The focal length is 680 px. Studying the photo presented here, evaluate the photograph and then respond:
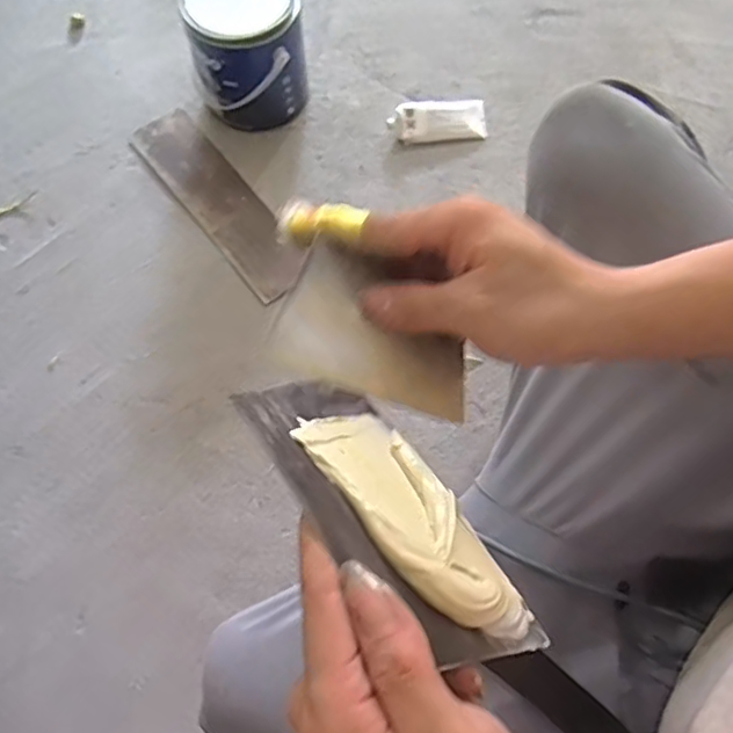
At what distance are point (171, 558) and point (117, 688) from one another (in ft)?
0.469

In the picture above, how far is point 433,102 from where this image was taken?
97.6cm

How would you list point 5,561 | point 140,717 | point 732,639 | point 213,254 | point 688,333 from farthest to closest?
point 213,254 → point 5,561 → point 140,717 → point 732,639 → point 688,333

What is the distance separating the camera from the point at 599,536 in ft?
1.463

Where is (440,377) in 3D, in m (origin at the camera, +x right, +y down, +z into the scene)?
(0.038, 0.007, 0.350)

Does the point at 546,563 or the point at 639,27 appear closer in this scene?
the point at 546,563

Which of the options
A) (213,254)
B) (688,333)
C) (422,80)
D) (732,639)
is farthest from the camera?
(422,80)

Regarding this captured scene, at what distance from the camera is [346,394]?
0.315 m

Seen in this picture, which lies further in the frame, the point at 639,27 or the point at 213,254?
the point at 639,27

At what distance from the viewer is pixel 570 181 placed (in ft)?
1.536

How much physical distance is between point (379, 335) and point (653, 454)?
0.737 ft

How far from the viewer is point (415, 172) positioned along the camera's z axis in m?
0.971

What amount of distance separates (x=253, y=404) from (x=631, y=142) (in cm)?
32.3

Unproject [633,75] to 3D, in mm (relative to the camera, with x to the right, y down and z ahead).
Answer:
(405, -434, 1042)

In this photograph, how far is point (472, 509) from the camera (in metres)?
0.469

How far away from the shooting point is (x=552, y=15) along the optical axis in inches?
41.59

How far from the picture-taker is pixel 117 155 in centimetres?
97.3

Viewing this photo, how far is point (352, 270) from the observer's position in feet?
1.106

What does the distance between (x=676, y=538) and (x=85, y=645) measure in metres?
0.625

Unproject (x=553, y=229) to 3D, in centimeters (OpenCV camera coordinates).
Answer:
(13.4, -9.6, 48.5)

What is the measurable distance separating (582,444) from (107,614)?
573mm

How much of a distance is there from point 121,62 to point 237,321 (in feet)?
1.459
